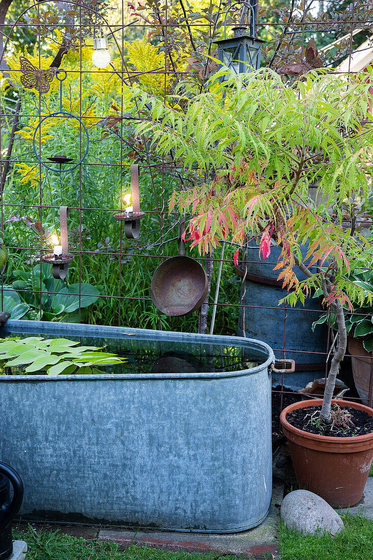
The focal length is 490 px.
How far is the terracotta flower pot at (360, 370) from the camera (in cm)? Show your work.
Edge pixels: (354, 338), (366, 405)
True span: about 40.1 cm
Span in the image = sqrt((366 - 354)^2 + (405 - 338)^2) = 68 px
Depth = focal length * true span / span in the image = 490 * 40.1 / 68 = 289.0 cm
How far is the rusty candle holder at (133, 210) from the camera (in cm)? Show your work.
Edge pixels: (136, 164), (129, 238)
True span: about 36.2 cm
Span in the image = sqrt((136 - 129)^2 + (238 - 164)^2) = 74 px
Depth = focal length * true span / span in the image = 490 * 36.2 / 74 = 239.7 cm
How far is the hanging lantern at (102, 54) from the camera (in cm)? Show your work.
Edge pixels: (98, 38), (102, 67)
True span: about 14.6 cm
Span in the image = sqrt((102 - 98)^2 + (67 - 38)^2) = 29 px
Depth = focal length * true span / span in the image = 490 * 14.6 / 29 = 246.7 cm
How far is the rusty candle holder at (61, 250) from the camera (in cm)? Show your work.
Edge pixels: (66, 206), (63, 279)
True span: about 34.9 cm
Span in the image = sqrt((66 - 63)^2 + (279 - 206)^2) = 73 px
Depth = focal length * true span / span in the image = 490 * 34.9 / 73 = 234.3 cm
